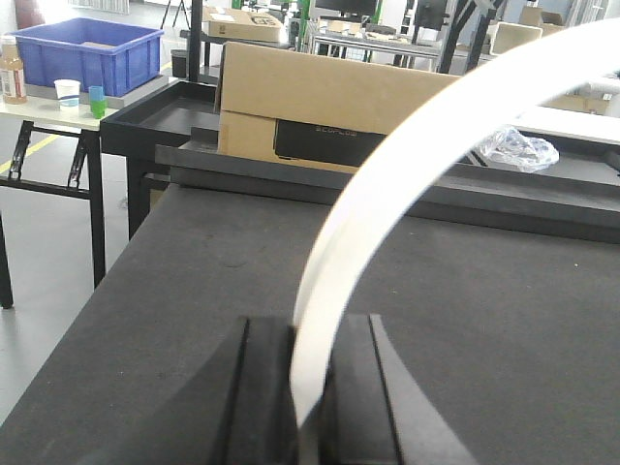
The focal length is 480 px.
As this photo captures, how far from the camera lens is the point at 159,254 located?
752mm

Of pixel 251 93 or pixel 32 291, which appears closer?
pixel 251 93

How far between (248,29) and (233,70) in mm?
2159

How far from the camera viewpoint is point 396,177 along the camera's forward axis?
0.083 metres

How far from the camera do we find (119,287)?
2.203 ft

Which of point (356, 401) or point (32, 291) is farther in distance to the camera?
point (32, 291)

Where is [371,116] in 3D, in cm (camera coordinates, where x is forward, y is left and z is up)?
(92.7, -13.8, 18.1)

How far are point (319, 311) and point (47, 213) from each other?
2.458 meters

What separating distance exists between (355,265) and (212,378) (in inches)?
1.24

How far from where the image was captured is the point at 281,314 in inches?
25.98

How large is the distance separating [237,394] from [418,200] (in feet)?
3.027

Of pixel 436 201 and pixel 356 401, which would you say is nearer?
pixel 356 401

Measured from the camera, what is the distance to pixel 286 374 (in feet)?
0.281

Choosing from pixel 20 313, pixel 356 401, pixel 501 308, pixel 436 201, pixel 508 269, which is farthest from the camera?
pixel 20 313

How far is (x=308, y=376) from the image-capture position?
0.285 feet

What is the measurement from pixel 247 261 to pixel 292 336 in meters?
0.679

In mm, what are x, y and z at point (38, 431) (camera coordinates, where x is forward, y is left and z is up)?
(463, 250, -212)

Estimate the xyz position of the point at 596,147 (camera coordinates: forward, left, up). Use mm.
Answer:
(1899, -1159, 246)

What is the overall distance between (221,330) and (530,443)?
0.374 m

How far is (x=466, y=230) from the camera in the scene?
977 millimetres

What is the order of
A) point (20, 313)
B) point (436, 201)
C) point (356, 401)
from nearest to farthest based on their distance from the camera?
1. point (356, 401)
2. point (436, 201)
3. point (20, 313)

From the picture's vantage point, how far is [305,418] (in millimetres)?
86

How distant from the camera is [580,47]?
0.078 m
